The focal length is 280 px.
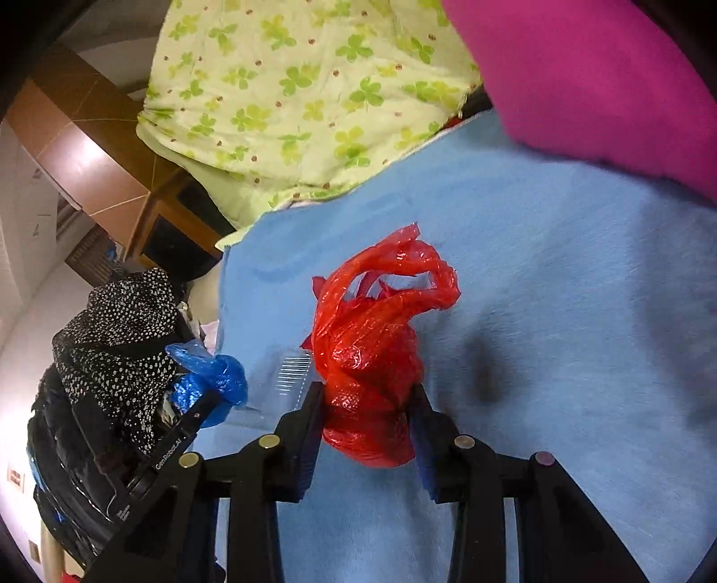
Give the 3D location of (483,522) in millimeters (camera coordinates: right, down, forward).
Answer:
(27, 47, 45)

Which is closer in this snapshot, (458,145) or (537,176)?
(537,176)

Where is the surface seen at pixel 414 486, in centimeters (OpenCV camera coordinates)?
(3.5, 11.7, 16.2)

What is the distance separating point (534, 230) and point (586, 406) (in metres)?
0.159

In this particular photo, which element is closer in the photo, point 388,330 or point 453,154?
point 388,330

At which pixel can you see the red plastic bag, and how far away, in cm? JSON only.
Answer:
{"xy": [376, 340], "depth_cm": 11.9}

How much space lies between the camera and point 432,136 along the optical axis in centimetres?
54.1

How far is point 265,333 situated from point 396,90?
666mm

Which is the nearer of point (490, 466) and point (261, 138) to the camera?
point (490, 466)

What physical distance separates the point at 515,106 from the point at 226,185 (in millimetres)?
958

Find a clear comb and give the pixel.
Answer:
(294, 374)

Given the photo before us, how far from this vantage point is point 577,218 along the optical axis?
178 millimetres

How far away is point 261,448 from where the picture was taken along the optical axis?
73mm

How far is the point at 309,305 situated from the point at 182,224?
783 mm

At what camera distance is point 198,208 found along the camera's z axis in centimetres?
84.9

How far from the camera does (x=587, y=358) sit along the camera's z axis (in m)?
0.132

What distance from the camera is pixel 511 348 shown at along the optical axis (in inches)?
6.80

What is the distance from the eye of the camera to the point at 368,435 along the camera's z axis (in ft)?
0.364

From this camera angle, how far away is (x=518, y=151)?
277 millimetres
